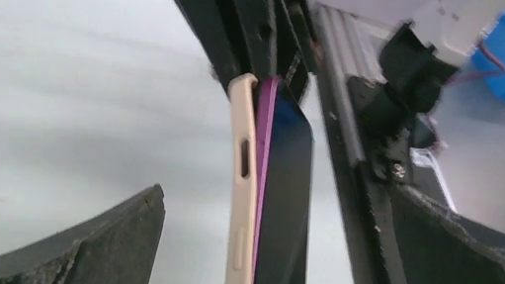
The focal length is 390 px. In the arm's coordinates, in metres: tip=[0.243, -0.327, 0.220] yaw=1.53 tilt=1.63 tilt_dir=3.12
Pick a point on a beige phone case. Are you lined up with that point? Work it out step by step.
Beige phone case: pixel (239, 273)
Spot straight below the gripper: (262, 216)
Gap right in the image ≈ -0.007 m
Gap up in the image ≈ -0.024 m
Image right, in the arm's axes = (cos(yaw), sin(yaw)) = (cos(1.53), sin(1.53)) = (0.041, 0.999)
Image up, in the arm's axes = (-sin(yaw), cos(yaw)) = (-0.999, 0.041)
Move = gap right × image right + gap up × image up = -0.007 × (0.041, 0.999) + (-0.024) × (-0.999, 0.041) = (0.024, -0.008) m
Target = tip + move = (0.243, -0.327) + (0.024, -0.008) = (0.267, -0.335) m
Distance to move = √(0.024² + (-0.008)²) = 0.025 m
Lined up (within 0.02 m)? 0.025 ≥ 0.02, so no
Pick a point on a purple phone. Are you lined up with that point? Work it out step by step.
Purple phone: pixel (270, 87)
Spot straight below the gripper: (262, 216)
Gap right in the image ≈ -0.001 m
Gap up in the image ≈ 0.070 m
Image right, in the arm's axes = (cos(yaw), sin(yaw)) = (cos(1.53), sin(1.53)) = (0.041, 0.999)
Image up, in the arm's axes = (-sin(yaw), cos(yaw)) = (-0.999, 0.041)
Move = gap right × image right + gap up × image up = -0.001 × (0.041, 0.999) + 0.070 × (-0.999, 0.041) = (-0.070, 0.002) m
Target = tip + move = (0.243, -0.327) + (-0.070, 0.002) = (0.173, -0.325) m
Distance to move = √((-0.070)² + 0.002²) = 0.070 m
Lined up (within 0.02 m)? 0.070 ≥ 0.02, so no
